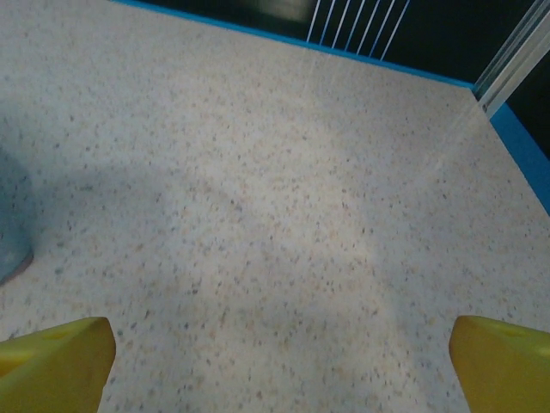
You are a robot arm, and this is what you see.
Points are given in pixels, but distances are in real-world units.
Based on this photo, what's the distance between the spot at (351, 242) and the spot at (38, 314)? No need to be exact.
=> 19 centimeters
Depth-wise, the spot at (327, 233) or the spot at (432, 28): which comes first?
=> the spot at (327, 233)
What's the z-distance of the spot at (379, 197) from the camera? No need to be exact.
=> 28 centimeters
Estimate the distance from the camera to the spot at (38, 314). No need to be exact.
=> 17 centimeters
